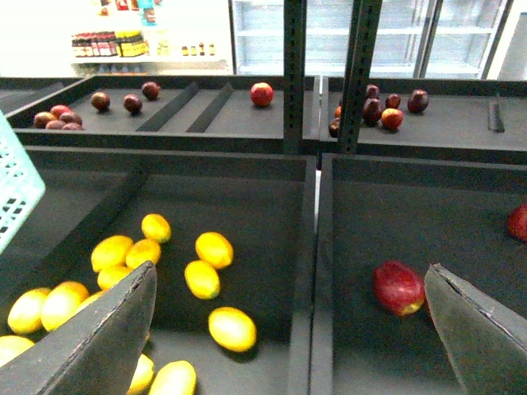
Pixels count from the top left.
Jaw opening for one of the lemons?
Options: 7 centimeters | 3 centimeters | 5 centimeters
7 centimeters

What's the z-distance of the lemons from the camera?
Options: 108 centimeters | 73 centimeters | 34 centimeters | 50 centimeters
50 centimeters

